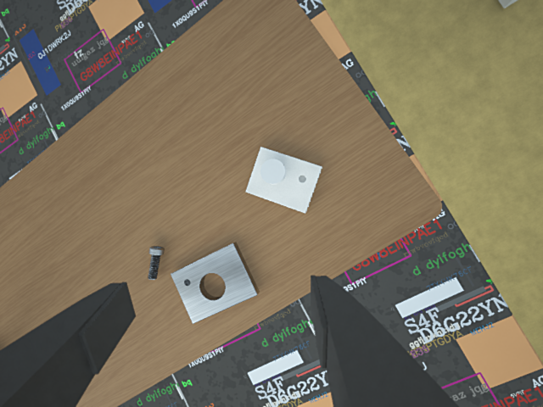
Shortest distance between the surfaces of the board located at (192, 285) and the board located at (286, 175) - 5.5 centimeters
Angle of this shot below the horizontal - 80 degrees
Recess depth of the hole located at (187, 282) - 0.7 centimeters
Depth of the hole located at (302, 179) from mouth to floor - 0.4 centimeters
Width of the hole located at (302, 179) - 0.8 centimeters
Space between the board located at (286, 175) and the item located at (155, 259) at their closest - 11.3 centimeters
